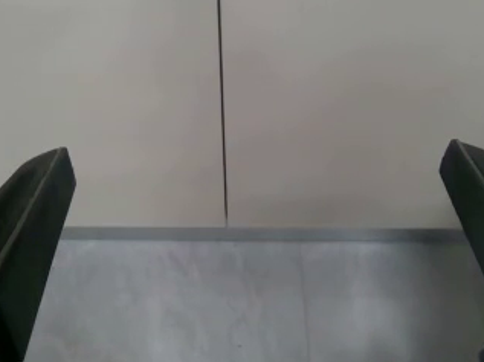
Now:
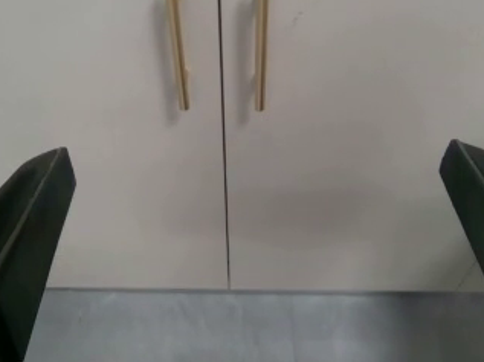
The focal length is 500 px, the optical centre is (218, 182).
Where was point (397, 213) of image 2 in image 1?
[433, 109]
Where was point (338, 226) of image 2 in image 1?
[358, 131]
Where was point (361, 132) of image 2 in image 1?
out of view
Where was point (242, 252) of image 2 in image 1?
[240, 172]
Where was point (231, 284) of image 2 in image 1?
[228, 222]
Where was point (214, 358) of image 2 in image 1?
[209, 311]
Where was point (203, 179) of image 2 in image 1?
[190, 58]
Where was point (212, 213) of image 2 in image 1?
[203, 112]
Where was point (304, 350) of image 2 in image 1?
[315, 301]
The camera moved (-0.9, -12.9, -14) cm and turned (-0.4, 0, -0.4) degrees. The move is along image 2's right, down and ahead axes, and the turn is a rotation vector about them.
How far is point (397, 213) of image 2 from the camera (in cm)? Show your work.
Same point in image 1: (433, 109)
Lens distortion: small
Without the rotation = (433, 109) rotated by (0.4, 0, 0.4) degrees = (434, 107)
Disparity in y = 107 - 213 = -106 px
Pixels from centre = 107 - 182 = -75 px
Depth = (focal length × move down - pixels from centre × move ahead) / disparity = (500 × (-12.9) - (-75) × (-14)) / (-106) = (-6450 - 1050) / (-106) = -7500 / (-106) = 70.8 cm
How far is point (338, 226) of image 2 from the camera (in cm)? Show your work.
Same point in image 1: (358, 131)
Lens distortion: small
Without the rotation = (358, 131) rotated by (0.4, 0, 0.4) degrees = (358, 128)
Disparity in y = 128 - 226 = -98 px
Pixels from centre = 128 - 182 = -54 px
Depth = (focal length × move down - pixels from centre × move ahead) / disparity = (500 × (-12.9) - (-54) × (-14)) / (-98) = (-6450 - 756) / (-98) = -7206 / (-98) = 73.5 cm
